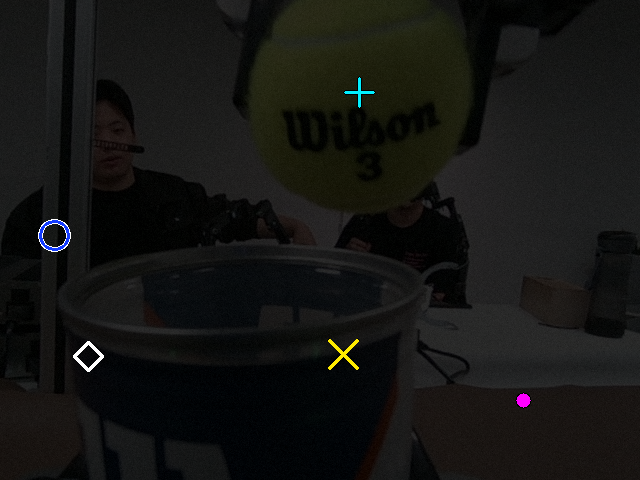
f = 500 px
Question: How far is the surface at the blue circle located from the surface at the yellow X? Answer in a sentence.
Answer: The distance of the surface at the blue circle from the surface at the yellow X is about 0.474 metres.

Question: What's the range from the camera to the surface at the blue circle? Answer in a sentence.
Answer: The surface at the blue circle is at a depth of 0.478 metres.

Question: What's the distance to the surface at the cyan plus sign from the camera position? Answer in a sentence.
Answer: The distance between the lens and the surface at the cyan plus sign is 0.145 metres.

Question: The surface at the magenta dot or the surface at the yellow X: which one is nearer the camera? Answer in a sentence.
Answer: In the comparison between the surface at the magenta dot and the surface at the yellow X, the closer to the camera is the surface at the yellow X.

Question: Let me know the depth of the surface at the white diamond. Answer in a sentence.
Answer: The range from the camera to the surface at the white diamond is 0.086 metres.

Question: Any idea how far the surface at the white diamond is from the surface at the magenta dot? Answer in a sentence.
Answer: The segment joining the surface at the white diamond and the surface at the magenta dot has a length of 0.668 metres.

